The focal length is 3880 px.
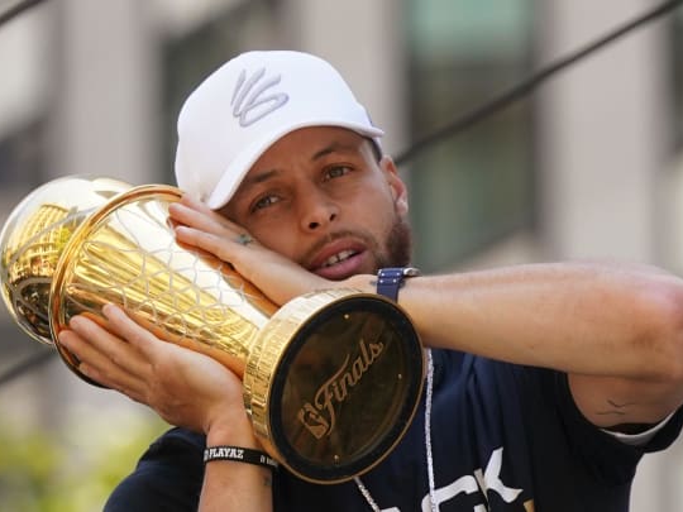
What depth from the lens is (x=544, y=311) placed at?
5.12 metres

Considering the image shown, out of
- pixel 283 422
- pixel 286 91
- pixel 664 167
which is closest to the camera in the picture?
pixel 283 422

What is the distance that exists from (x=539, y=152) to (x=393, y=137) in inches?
36.3

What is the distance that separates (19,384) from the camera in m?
22.1

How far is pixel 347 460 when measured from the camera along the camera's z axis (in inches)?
197

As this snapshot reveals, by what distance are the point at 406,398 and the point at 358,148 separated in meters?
0.94

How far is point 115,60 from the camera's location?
21.9 meters

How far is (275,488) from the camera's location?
5461mm

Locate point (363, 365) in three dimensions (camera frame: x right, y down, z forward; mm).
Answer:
(29, 142, 5012)

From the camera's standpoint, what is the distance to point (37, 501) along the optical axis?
51.2 ft

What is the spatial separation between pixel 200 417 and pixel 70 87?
16.7 metres

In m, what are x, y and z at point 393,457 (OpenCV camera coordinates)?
(0.07, 0.28, 5.50)

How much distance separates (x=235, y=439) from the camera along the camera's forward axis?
16.9 ft

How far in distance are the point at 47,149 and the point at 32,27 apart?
2.71ft

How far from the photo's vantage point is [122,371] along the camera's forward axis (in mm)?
5391

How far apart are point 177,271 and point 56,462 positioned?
11.1 m

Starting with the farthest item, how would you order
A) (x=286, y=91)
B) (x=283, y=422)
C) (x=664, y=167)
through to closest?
1. (x=664, y=167)
2. (x=286, y=91)
3. (x=283, y=422)

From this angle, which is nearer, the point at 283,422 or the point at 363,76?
the point at 283,422

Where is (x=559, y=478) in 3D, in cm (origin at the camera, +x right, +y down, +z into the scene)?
(30, 31, 539)

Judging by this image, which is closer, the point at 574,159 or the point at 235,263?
the point at 235,263

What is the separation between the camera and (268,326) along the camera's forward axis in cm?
499

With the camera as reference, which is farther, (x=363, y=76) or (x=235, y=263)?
(x=363, y=76)

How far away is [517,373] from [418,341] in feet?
1.76
